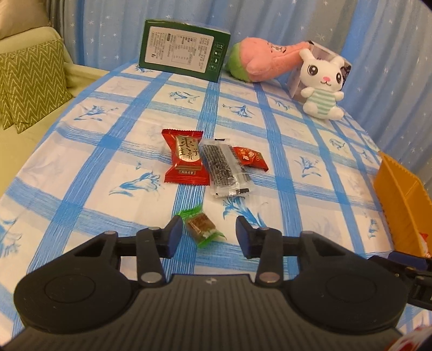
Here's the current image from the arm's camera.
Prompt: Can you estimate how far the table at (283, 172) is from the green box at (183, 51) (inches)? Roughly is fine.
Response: around 14 in

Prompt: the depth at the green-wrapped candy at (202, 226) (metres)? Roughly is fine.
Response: around 0.18 m

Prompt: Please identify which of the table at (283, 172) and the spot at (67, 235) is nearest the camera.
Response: the spot at (67, 235)

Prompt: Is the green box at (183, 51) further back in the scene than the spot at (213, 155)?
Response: yes

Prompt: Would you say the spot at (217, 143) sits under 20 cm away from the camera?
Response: no

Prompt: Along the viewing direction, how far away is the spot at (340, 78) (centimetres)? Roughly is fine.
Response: around 40 cm

